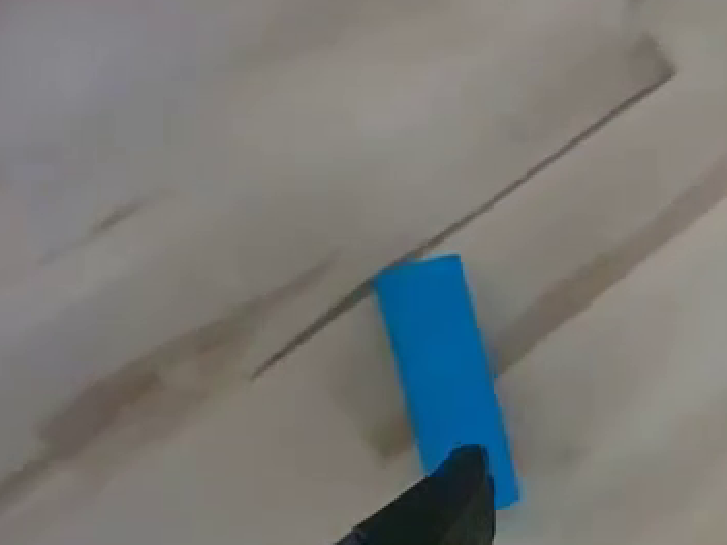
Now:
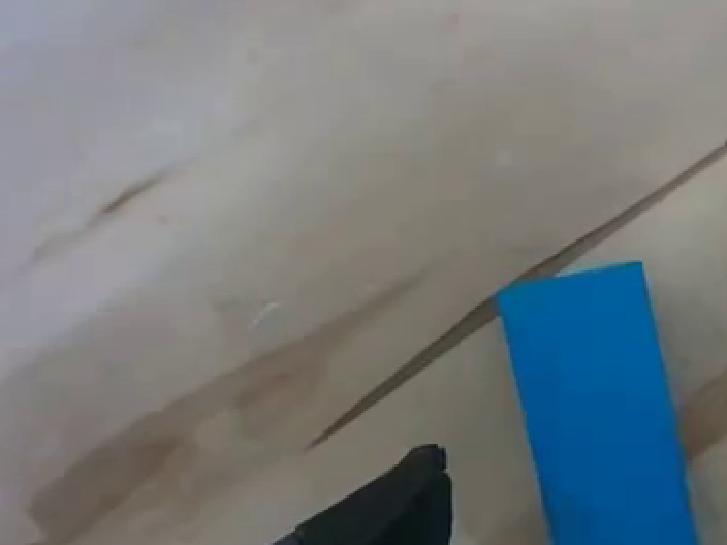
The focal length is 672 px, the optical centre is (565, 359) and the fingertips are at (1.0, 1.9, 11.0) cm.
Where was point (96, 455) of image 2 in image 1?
[91, 390]
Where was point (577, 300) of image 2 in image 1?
[425, 278]
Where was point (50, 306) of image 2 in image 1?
[60, 288]
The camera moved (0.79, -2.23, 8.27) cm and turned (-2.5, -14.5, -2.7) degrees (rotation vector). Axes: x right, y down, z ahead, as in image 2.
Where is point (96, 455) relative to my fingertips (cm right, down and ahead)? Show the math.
Match in image 1: (91, 390)
Lens distortion: small
Corrected for the turn = (91, 390) rotated by (2.5, 14.5, 2.7) degrees = (311, 343)
Disparity in x = 311 − 96 = 215 px
Pixels from centre = 311 − 565 = -254 px
Depth = (focal length × move right − pixels from centre × move ahead) / disparity = (672 × 0.79 − (-254) × 8.27) / 215 = (530.88 − (-2100.58)) / 215 = 2631.46 / 215 = 12.2 cm
Right of the camera = (x − centre x) × depth / focal length = (96 − 565) × 12.2 / 672 = -8.5 cm
Down from the camera = (y − centre y) × depth / focal length = (455 − 359) × 12.2 / 672 = 1.7 cm
From the fingertips = (right, down, depth) − fingertips = (-8.5, 1.7, 12.2) − (1.0, 1.9, 11.0) = (-9.5, -0.2, 1.2) cm
If I closed now, would that point be between the fingertips? no
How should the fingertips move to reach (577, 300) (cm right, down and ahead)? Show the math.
Match in image 1: (425, 278)
Lens distortion: small
Corrected for the turn = (425, 278) rotated by (2.5, 14.5, 2.7) degrees = (601, 247)
Disparity in y = 247 − 300 = -53 px
Pixels from centre = 247 − 359 = -112 px
Depth = (focal length × move down − pixels from centre × move ahead) / disparity = (672 × (-2.23) − (-112) × 8.27) / (-53) = (-1498.56 − (-926.24)) / (-53) = -572.32 / (-53) = 10.8 cm
Right of the camera = (x − centre x) × depth / focal length = (577 − 565) × 10.8 / 672 = 0.2 cm
Down from the camera = (y − centre y) × depth / focal length = (300 − 359) × 10.8 / 672 = -0.9 cm
From the fingertips = (right, down, depth) − fingertips = (0.2, -0.9, 10.8) − (1.0, 1.9, 11.0) = (-0.8, -2.8, -0.2) cm
If I closed now, would that point be between the fingertips? no
